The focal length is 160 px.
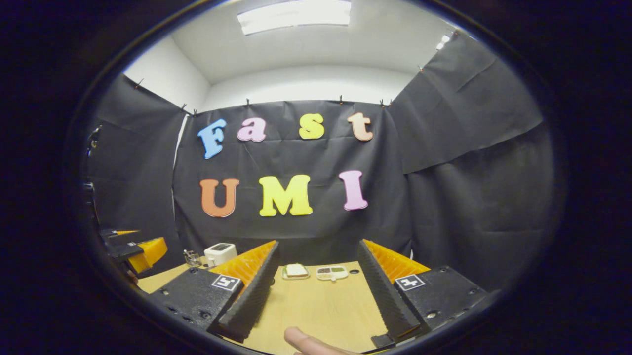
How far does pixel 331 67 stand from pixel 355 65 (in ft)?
1.63

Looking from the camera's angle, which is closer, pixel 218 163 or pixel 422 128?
pixel 422 128

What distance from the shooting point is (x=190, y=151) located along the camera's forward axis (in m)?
0.98

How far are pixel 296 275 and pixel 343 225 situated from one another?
1.696 feet

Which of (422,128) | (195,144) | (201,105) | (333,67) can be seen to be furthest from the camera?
(333,67)

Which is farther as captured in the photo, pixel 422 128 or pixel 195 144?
pixel 195 144

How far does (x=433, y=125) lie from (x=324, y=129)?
0.84 metres

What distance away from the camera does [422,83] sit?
743mm

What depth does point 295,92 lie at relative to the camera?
2028mm

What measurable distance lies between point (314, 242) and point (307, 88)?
236.6cm

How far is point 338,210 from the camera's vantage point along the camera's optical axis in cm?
106.6

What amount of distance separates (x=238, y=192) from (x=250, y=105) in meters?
0.90

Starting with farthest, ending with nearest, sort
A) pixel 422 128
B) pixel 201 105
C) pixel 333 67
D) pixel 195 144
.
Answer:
pixel 333 67
pixel 201 105
pixel 195 144
pixel 422 128

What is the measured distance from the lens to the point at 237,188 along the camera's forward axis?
102.6 centimetres

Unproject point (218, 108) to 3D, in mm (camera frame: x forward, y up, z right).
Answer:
(1175, 809, -969)

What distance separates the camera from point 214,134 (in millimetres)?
1087

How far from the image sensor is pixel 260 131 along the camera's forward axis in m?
1.16

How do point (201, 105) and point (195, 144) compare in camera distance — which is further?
point (201, 105)

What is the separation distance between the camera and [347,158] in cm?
116.9

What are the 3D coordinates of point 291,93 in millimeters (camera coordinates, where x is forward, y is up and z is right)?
(2019, 1498, -387)

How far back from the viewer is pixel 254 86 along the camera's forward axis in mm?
1982

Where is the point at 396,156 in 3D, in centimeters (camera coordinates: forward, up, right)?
(116.4, 23.0, 64.6)

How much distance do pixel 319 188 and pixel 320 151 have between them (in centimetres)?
32.5
